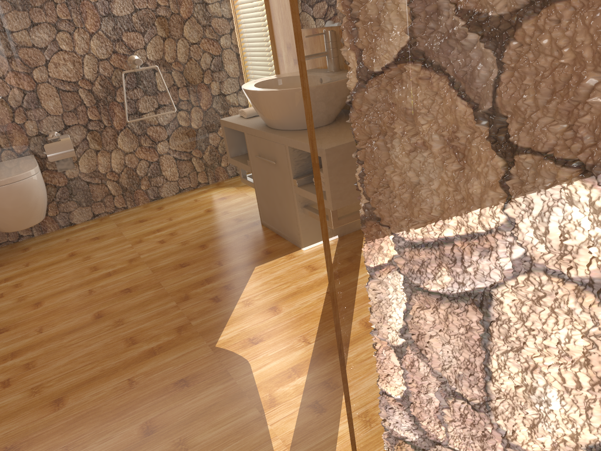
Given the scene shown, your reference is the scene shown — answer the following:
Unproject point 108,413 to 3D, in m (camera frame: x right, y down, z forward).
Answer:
(-0.62, 0.60, 1.67)

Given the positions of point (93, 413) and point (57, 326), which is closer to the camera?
point (93, 413)

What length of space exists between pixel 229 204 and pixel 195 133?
2.06ft

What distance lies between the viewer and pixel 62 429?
163 centimetres

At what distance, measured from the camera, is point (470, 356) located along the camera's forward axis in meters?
0.47

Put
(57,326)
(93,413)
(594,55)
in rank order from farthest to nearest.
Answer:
(57,326) → (93,413) → (594,55)

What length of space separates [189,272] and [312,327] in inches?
32.8

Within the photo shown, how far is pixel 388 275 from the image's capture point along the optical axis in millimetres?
551

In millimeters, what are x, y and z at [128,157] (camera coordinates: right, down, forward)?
(-1134, -452, 3438)

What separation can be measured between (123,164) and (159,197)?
336 mm

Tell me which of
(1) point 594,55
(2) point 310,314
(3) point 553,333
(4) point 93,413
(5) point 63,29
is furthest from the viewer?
(5) point 63,29

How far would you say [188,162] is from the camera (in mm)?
3652

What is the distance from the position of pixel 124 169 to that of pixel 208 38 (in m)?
1.04

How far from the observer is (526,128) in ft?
1.13

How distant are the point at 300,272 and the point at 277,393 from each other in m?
0.79

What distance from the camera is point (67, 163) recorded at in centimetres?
313

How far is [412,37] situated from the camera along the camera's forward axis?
0.41m

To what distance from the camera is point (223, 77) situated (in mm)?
3611

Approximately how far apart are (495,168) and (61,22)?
3.28 meters

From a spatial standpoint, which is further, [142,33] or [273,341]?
[142,33]

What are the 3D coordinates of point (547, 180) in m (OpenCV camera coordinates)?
(0.16, -0.03, 0.34)

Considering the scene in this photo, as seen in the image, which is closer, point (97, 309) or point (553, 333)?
point (553, 333)

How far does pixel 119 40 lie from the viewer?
3.22 meters
